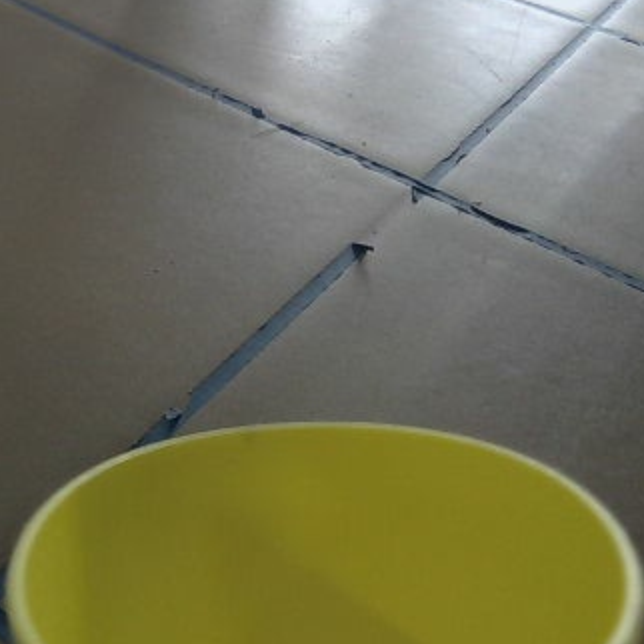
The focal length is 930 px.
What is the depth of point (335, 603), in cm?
13.8
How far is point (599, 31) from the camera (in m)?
0.897
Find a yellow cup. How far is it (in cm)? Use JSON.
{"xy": [323, 567], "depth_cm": 13.9}
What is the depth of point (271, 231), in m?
0.563
